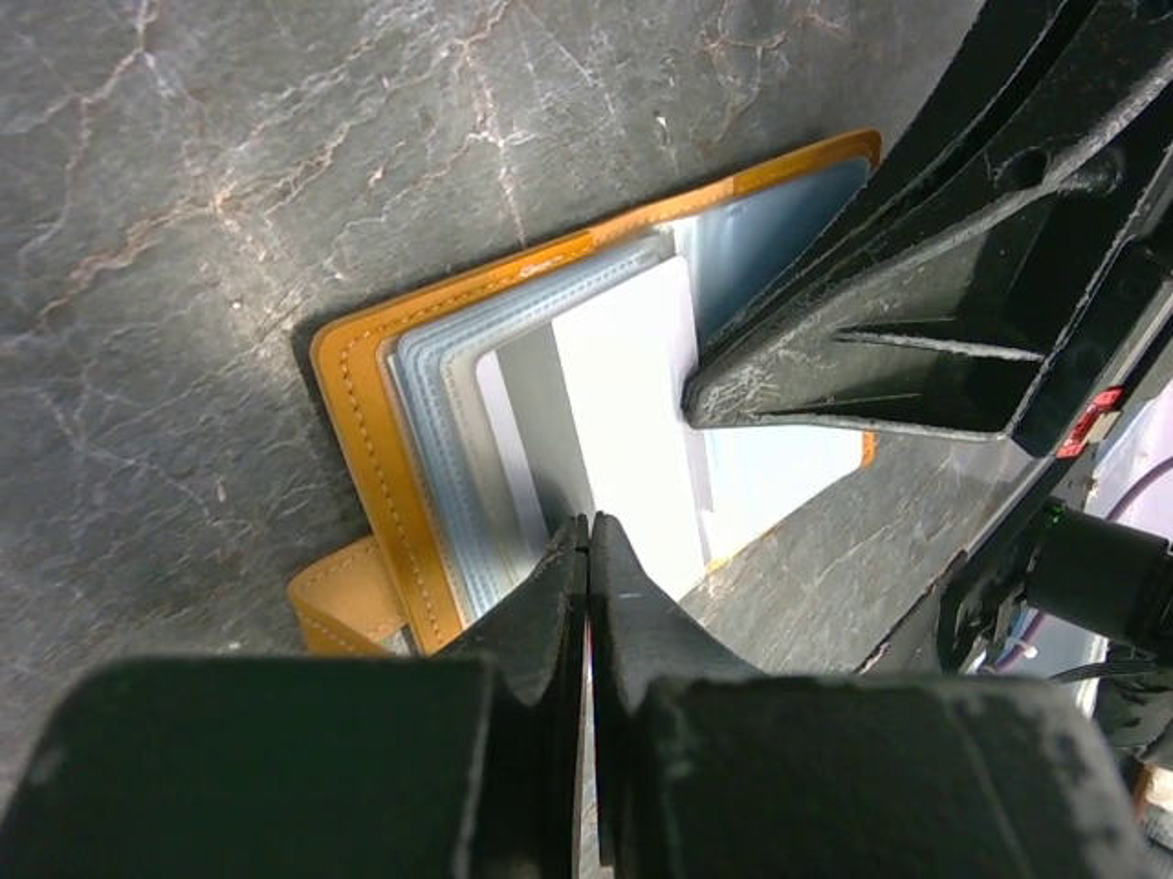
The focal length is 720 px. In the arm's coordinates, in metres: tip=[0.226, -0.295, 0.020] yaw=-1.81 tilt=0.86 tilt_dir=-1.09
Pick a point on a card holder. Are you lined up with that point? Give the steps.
Card holder: pixel (349, 356)
Where the gripper would land if it went straight down: (546, 514)
Error right in the picture ≈ -0.042 m
Error up in the picture ≈ 0.043 m
Picture right, in the arm's axes = (cos(yaw), sin(yaw)) = (cos(-1.81), sin(-1.81)) = (-0.237, -0.972)
Picture up, in the arm's axes = (-sin(yaw), cos(yaw)) = (0.972, -0.237)
Move = error right · picture right + error up · picture up = -0.042 · (-0.237, -0.972) + 0.043 · (0.972, -0.237) = (0.052, 0.031) m
New position = tip + move = (0.226, -0.295) + (0.052, 0.031) = (0.278, -0.264) m
Distance to move = √(0.052² + 0.031²) = 0.061 m
Lined up (within 0.02 m)? 0.061 ≥ 0.02, so no
